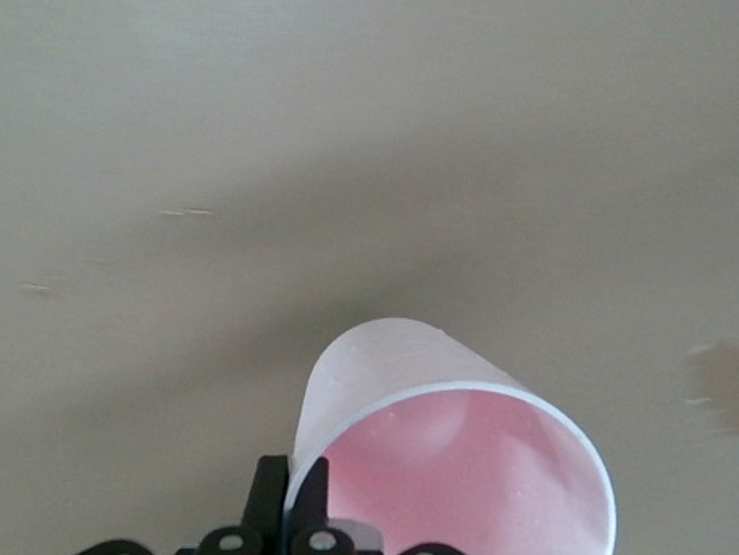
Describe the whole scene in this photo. A black gripper at the bottom of the view is holding the rim of a cup that is pale outside and pink inside. Behind it is a plain greyish-beige surface with soft shadows, a few light scratches and a brownish patch at the right edge.
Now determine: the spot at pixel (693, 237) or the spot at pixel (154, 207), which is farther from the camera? the spot at pixel (693, 237)
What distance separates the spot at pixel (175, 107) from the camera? 0.297 metres
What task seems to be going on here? A gripper seems to be picking up or moving a cup.
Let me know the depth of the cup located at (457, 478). 0.208 metres
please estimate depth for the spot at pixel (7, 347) 0.321 metres
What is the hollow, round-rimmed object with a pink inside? A cup
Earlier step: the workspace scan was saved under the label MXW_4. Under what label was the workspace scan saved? MXW_4
